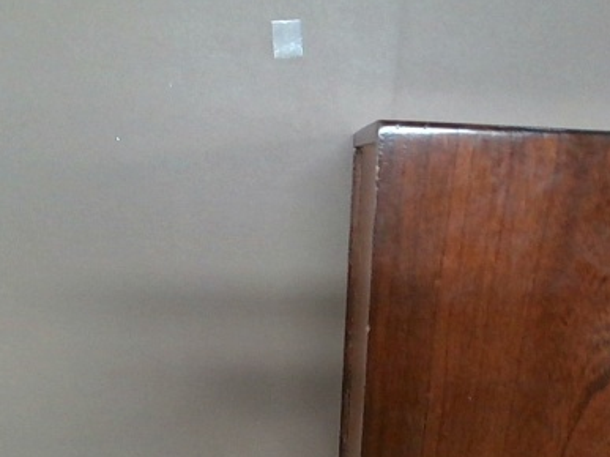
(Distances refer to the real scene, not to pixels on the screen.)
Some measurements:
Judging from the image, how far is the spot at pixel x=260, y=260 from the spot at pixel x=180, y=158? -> approximately 11.2cm
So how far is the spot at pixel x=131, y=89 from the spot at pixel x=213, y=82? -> approximately 6.9cm
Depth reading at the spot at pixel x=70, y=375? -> approximately 55.6cm
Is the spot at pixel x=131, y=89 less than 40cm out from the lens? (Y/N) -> N
